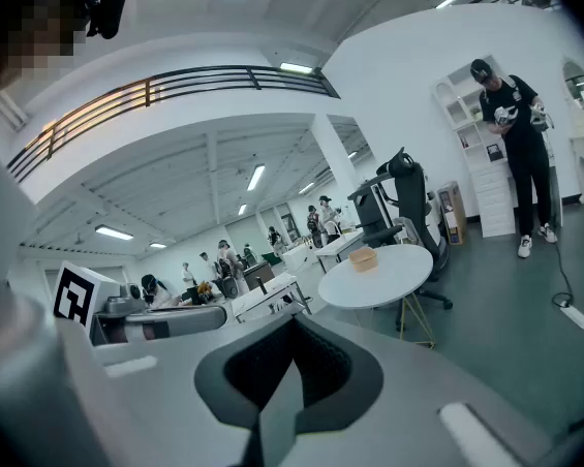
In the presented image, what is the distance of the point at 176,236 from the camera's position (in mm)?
4340

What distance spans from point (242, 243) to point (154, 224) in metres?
2.697

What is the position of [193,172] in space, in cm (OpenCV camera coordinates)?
(-174.6, -110.5, 246.0)

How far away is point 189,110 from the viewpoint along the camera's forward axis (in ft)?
4.198

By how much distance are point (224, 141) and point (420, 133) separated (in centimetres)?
288.4

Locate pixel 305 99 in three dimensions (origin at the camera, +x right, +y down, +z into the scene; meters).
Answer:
(0.191, -2.063, 2.004)

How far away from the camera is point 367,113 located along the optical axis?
7.091 ft

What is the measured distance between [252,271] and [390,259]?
10.670 ft

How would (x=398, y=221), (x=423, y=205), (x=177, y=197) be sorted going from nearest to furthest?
(x=423, y=205) → (x=398, y=221) → (x=177, y=197)

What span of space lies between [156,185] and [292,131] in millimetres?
2615

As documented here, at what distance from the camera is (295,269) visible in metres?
4.265

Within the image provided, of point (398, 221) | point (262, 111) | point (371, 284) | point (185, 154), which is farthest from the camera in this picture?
point (185, 154)

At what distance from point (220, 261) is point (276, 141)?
8.511ft

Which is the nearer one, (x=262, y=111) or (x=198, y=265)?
(x=262, y=111)

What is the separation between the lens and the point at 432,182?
177.0cm

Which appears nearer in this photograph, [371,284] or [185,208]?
[371,284]

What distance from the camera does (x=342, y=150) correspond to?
83.96 inches

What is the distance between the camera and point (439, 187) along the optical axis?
5.600ft

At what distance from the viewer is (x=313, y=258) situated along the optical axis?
441.6cm

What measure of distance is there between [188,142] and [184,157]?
13.01 inches

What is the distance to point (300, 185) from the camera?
5079mm

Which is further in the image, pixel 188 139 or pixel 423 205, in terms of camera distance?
pixel 188 139

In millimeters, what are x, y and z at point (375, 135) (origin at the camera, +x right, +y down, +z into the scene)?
(1406, -1679, 2242)
